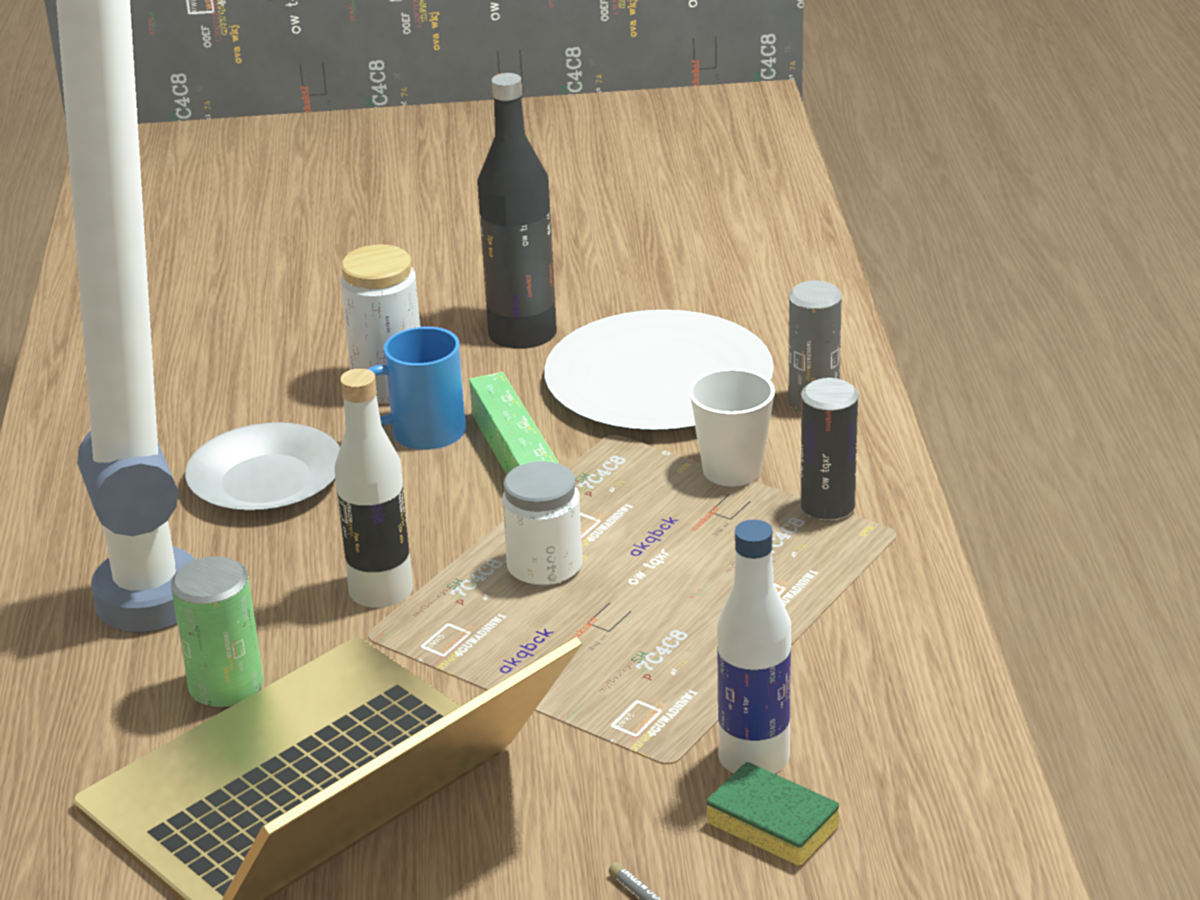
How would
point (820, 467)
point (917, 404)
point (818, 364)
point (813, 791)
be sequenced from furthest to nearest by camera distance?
point (917, 404) → point (818, 364) → point (820, 467) → point (813, 791)

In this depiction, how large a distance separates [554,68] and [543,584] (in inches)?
42.95

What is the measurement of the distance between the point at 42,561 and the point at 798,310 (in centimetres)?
78.1

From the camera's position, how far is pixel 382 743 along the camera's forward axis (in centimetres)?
198.9

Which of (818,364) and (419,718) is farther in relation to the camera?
(818,364)

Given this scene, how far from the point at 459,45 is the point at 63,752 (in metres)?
1.326

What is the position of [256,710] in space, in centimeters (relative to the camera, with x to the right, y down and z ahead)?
(-29.7, 22.6, 203.4)

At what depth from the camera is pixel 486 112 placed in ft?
10.043

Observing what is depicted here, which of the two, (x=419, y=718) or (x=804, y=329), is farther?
(x=804, y=329)

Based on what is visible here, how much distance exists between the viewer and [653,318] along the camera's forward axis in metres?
2.565

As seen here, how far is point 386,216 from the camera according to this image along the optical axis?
2.826m

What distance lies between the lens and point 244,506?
7.507 ft

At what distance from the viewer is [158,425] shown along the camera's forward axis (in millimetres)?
2450

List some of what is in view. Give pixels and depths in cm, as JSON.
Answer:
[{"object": "can", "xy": [828, 449], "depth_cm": 220.7}, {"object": "laptop", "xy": [294, 755], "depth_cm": 198.1}]

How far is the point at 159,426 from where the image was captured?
2449 mm

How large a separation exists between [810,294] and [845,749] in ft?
1.828

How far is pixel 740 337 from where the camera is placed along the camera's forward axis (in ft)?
8.280

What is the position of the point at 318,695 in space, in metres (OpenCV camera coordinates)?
(-0.245, 0.214, 2.048)
